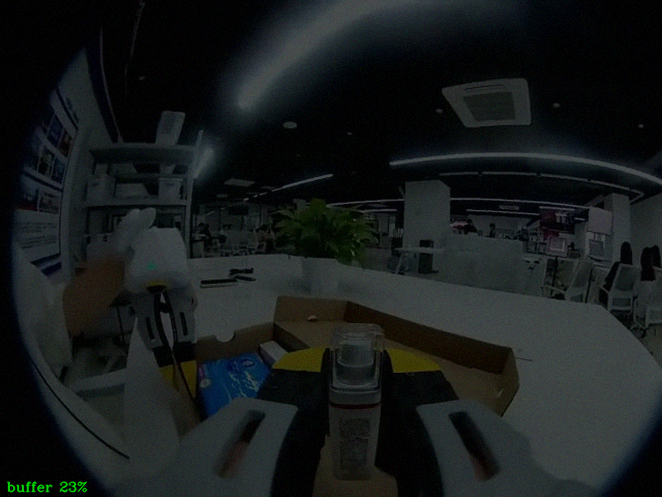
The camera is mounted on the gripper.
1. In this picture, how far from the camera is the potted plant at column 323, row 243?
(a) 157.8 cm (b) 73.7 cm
b
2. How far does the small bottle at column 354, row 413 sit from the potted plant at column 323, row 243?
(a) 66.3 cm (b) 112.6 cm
a
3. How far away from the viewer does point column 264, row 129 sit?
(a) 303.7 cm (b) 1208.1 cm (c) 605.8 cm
a
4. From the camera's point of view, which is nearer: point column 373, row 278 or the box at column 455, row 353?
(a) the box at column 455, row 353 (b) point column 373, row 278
a
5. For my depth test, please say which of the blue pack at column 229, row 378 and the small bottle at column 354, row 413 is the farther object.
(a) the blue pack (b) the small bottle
a
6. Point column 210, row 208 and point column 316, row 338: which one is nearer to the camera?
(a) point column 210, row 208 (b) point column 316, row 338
b
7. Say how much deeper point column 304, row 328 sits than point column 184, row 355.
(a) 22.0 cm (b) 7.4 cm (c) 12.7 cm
c
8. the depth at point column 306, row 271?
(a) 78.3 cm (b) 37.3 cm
a
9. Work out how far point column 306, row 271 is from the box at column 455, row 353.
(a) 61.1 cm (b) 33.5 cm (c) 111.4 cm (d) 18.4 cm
a
